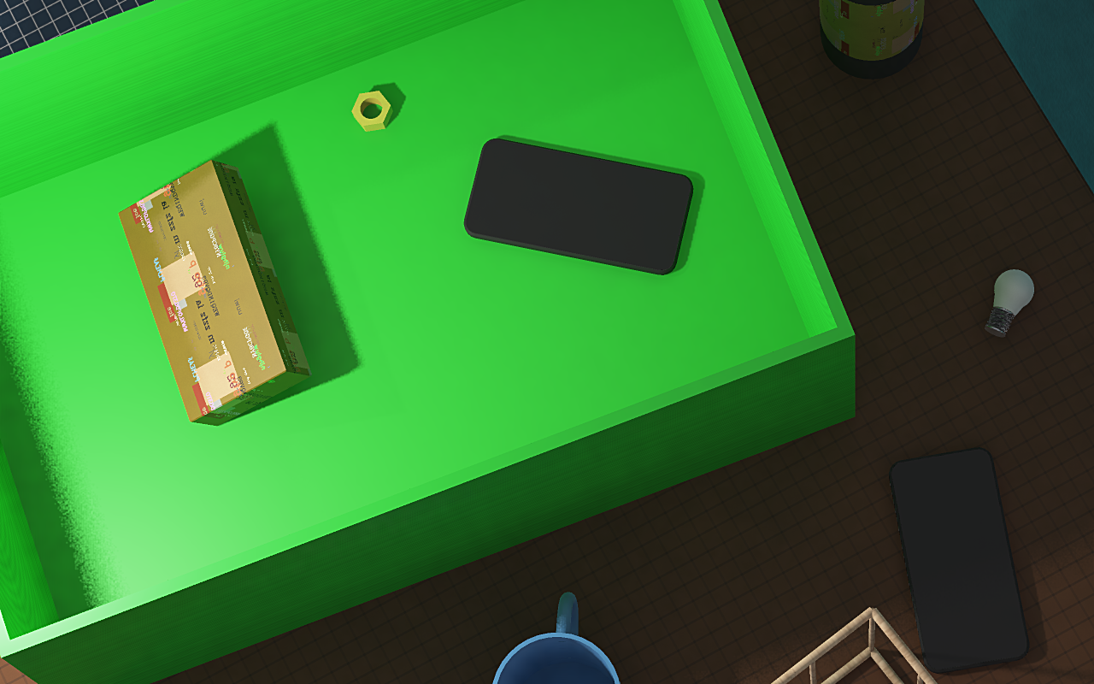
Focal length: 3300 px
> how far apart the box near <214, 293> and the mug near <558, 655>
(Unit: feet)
About 1.2 feet.
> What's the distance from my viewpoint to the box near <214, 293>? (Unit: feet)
About 7.9 feet.
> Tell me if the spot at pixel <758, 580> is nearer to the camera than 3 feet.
No.
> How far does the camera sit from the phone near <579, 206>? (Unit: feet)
About 8.0 feet.
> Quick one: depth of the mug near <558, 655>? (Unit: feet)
About 7.6 feet.
